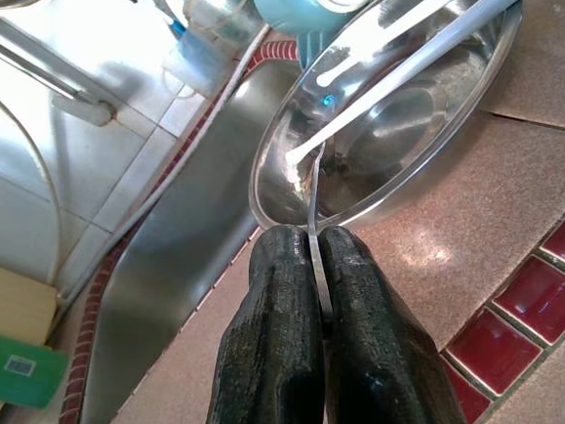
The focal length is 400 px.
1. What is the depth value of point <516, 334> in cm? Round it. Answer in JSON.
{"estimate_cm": 11}
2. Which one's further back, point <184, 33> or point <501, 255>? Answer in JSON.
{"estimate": "point <184, 33>"}
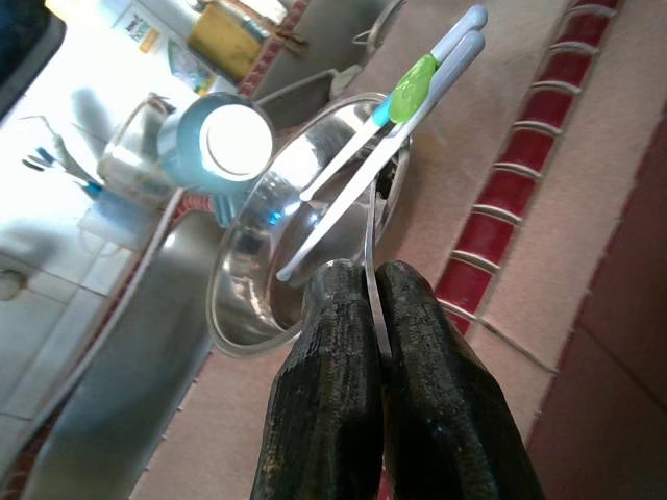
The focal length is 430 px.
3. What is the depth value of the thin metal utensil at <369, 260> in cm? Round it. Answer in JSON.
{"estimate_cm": 10}
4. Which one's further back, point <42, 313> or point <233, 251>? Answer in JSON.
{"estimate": "point <42, 313>"}
